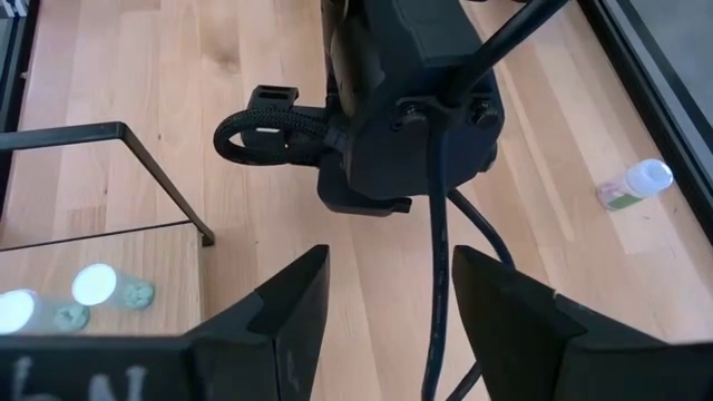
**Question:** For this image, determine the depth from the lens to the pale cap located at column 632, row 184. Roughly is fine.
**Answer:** 36 cm.

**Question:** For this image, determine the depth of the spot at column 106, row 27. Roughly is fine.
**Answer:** 44 cm.

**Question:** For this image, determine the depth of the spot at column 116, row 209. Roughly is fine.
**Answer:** 36 cm.

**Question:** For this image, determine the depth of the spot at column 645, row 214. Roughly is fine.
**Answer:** 40 cm.

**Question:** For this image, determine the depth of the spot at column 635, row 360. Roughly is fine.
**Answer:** 5 cm.

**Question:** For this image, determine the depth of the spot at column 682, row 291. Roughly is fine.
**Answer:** 37 cm.

